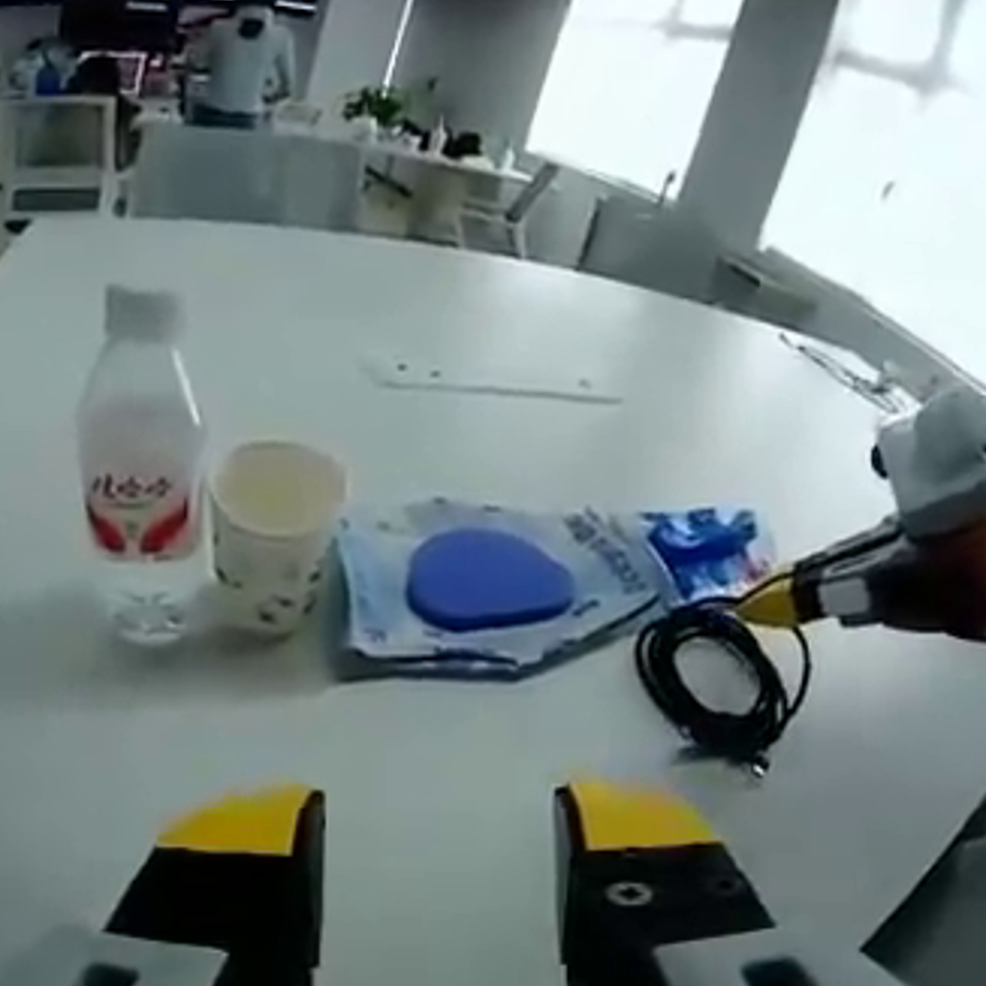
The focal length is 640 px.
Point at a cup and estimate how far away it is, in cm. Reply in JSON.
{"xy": [278, 496], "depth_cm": 30.2}
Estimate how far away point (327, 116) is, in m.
3.941
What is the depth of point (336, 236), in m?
1.024
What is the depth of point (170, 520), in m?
0.243
